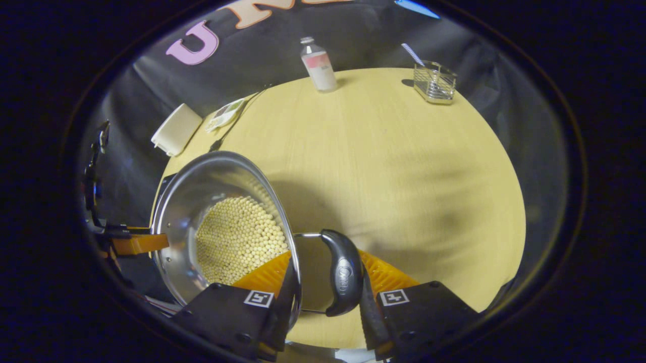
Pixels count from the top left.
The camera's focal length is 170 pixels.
distance from camera to the surface at (248, 98): 50.5 cm
camera range to the surface at (437, 93): 22.2 cm
the surface at (231, 226) distance to camera: 19.8 cm
distance the surface at (231, 226) to the surface at (259, 175): 12.5 cm
the surface at (259, 175) depth (from camera): 13.4 cm
the surface at (318, 253) observed depth: 18.7 cm
closer to camera (the surface at (366, 154) vs the surface at (322, 103)): the surface at (366, 154)
